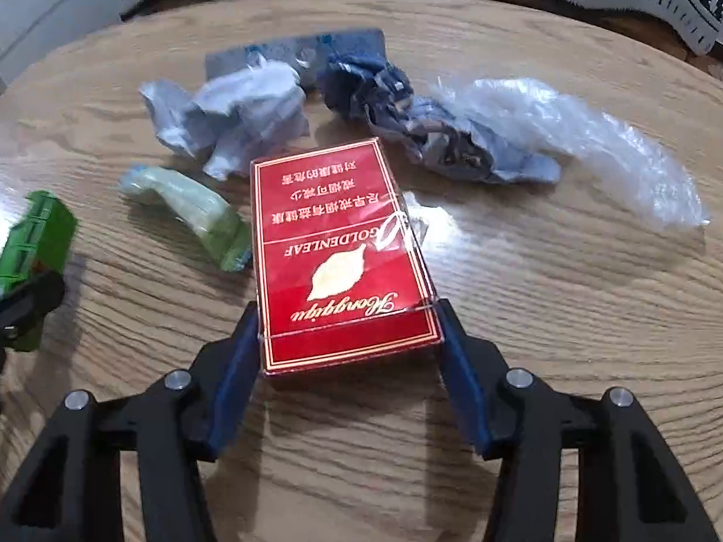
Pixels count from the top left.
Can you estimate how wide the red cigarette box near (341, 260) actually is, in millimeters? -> 54 millimeters
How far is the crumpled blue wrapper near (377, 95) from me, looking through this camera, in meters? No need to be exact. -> 0.15 meters
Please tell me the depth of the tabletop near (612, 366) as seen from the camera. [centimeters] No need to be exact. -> 11 centimeters
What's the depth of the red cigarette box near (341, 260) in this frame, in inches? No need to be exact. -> 5 inches
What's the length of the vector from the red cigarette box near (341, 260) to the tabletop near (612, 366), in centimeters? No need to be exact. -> 12 centimeters
